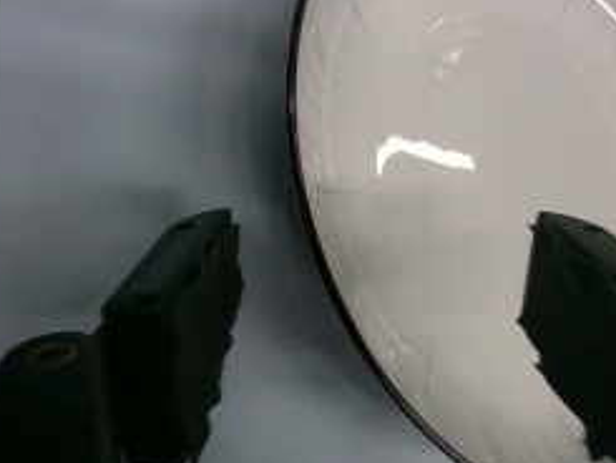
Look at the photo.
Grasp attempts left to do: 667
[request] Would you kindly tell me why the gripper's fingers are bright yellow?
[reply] The gripper's fingers are actually black or very dark, rather than bright yellow.
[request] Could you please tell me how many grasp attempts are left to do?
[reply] There are 667 grasp attempts left to do.
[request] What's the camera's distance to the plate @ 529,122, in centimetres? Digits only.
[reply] 17.8
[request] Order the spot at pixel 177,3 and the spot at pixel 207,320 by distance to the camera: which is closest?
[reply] spot at pixel 207,320
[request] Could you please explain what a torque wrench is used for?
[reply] A torque wrench is used to tighten a nut or bolt to a specific torque.
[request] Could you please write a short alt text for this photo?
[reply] A close-up from a gripper's camera shows a glossy, pale dish with a dark rim on a greyish surface.
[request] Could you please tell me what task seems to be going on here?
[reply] The gripper seems to be positioned around the edge of a dish, perhaps to grasp it, though the photo alone can't confirm that.
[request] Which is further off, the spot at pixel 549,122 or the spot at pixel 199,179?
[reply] spot at pixel 549,122
